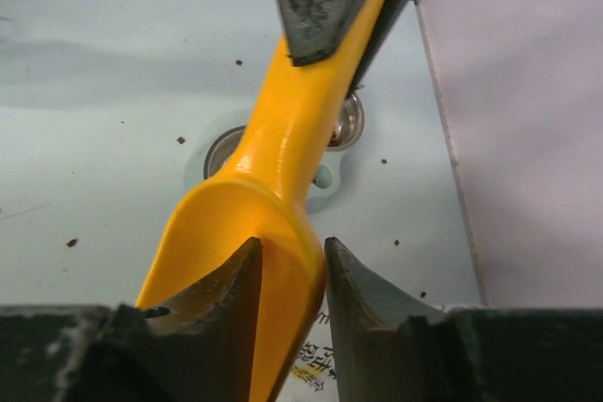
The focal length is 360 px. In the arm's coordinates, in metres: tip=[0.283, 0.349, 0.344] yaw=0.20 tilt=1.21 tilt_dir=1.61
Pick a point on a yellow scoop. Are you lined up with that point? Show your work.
Yellow scoop: at (246, 204)
Where the gripper would land if lowered vertically: (291, 245)
Offset right in the picture ≈ -0.022 m
Offset up in the picture ≈ 0.014 m
Picture right, in the arm's axes = (cos(yaw), sin(yaw)) = (cos(0.20), sin(0.20)) = (0.980, 0.199)
Picture up, in the arm's axes = (-sin(yaw), cos(yaw)) = (-0.199, 0.980)
Move = offset right · picture right + offset up · picture up = -0.022 · (0.980, 0.199) + 0.014 · (-0.199, 0.980) = (-0.024, 0.009) m
Goal = tip + move = (0.283, 0.349) + (-0.024, 0.009) = (0.259, 0.358) m
Length of the move = √((-0.024)² + 0.009²) = 0.026 m
Lined up (within 0.02 m)? 0.026 ≥ 0.02, so no
